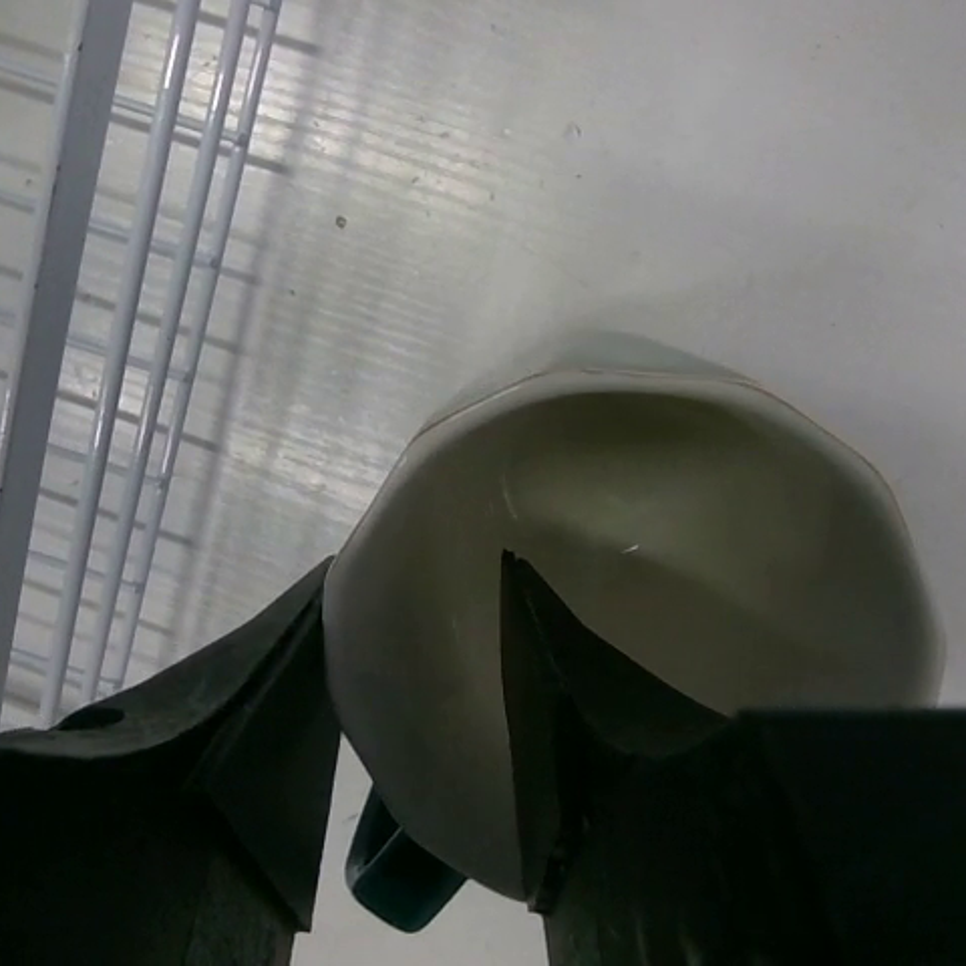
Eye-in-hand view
How far apart sideways are the gripper tips and the dish rack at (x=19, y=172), and in what direction (millimeters)?

114 millimetres left

Please report the distance between the lens and the dish rack. I need it in millimeters.

roughly 214 millimetres

